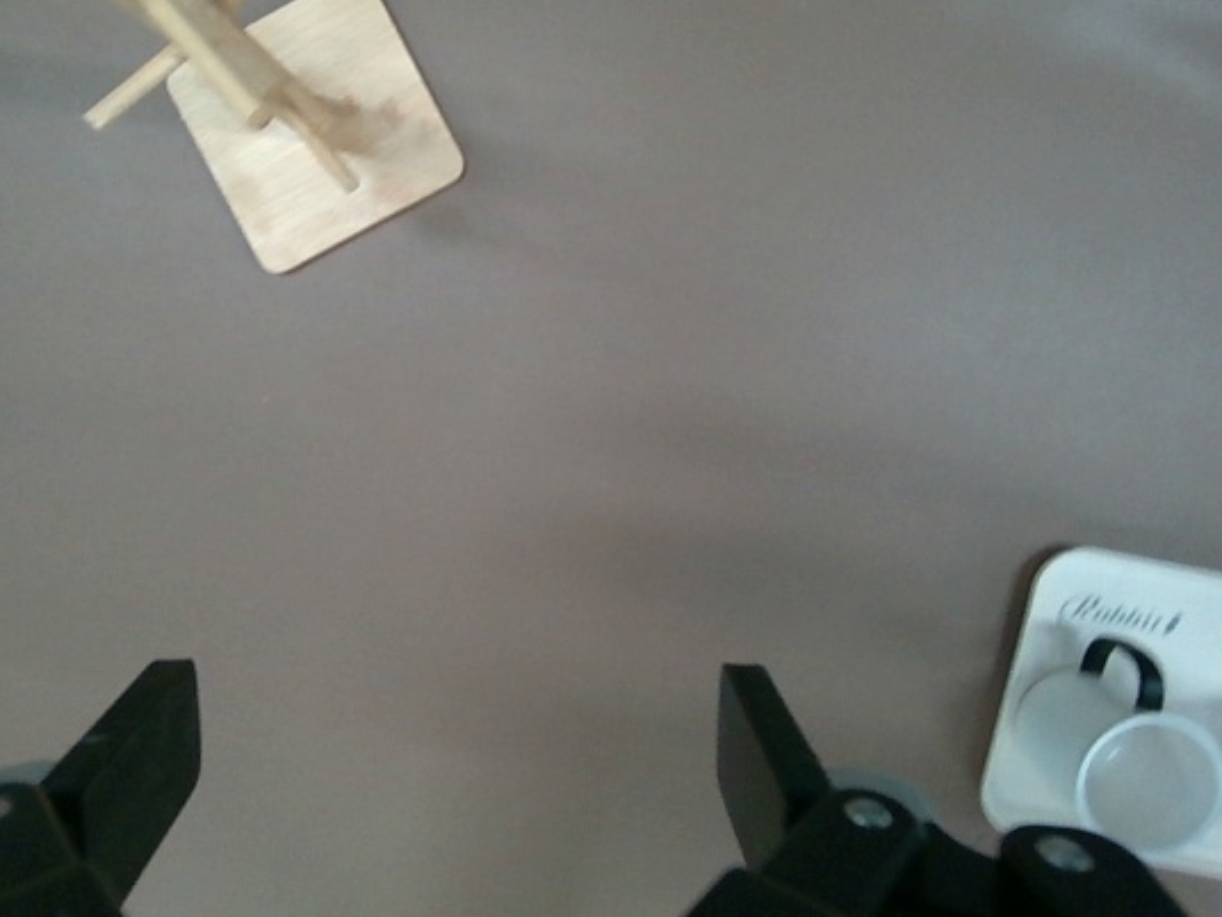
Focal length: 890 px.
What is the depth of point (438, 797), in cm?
66.7
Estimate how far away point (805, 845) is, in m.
0.100
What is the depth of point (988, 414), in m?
0.634
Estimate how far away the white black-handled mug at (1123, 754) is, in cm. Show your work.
True size ≈ 8.6 cm
Edge pixels: (1069, 797), (1175, 714)
Apparent size = √((1175 − 1069)² + (797 − 714)²) = 135 px
Depth = focal length × true size / apparent size = 890 × 8.6 / 135 = 56.7 cm
